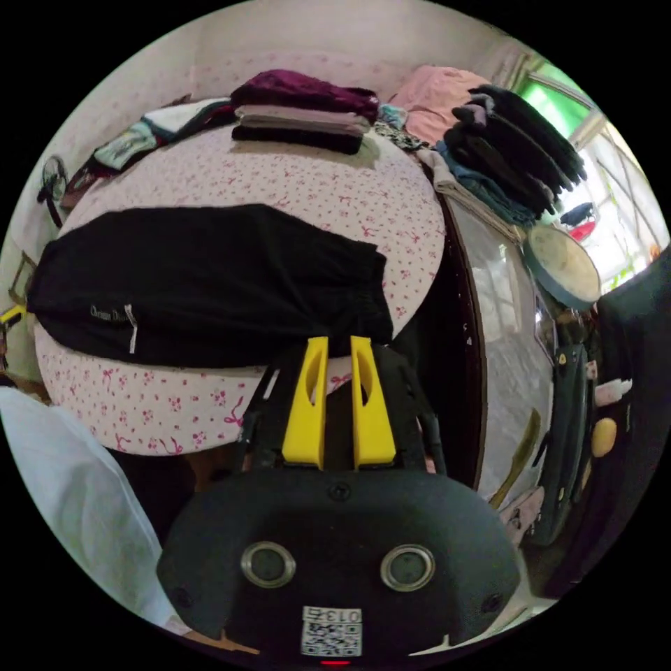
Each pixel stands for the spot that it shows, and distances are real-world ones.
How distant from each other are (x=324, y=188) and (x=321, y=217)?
0.096 meters

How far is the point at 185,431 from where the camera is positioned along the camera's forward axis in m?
0.170

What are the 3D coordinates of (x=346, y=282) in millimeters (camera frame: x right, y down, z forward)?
(12, -74, 244)

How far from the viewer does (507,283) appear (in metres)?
0.332

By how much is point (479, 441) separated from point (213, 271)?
0.442 m

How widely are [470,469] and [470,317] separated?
0.253 meters

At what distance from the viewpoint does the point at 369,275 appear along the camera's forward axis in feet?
0.826

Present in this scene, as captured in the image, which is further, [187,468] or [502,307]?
[502,307]

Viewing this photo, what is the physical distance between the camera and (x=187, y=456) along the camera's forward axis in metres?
0.165

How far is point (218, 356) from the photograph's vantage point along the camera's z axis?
193mm

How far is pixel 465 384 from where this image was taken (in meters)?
0.283

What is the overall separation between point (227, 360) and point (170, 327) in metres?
0.082

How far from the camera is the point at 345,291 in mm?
243

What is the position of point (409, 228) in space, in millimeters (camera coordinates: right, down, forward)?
(140, -218, 329)

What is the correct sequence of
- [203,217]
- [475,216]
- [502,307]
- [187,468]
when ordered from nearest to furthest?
[187,468], [203,217], [502,307], [475,216]

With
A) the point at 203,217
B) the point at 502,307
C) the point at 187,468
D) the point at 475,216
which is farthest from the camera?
the point at 475,216

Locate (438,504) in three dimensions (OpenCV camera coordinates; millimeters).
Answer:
(29, 46, 39)

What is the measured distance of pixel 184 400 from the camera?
0.588 ft

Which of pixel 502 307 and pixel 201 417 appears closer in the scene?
pixel 201 417

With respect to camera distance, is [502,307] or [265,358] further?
[502,307]

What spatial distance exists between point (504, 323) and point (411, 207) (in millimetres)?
311

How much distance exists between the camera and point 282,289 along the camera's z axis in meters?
0.222

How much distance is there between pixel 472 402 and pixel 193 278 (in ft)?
1.446
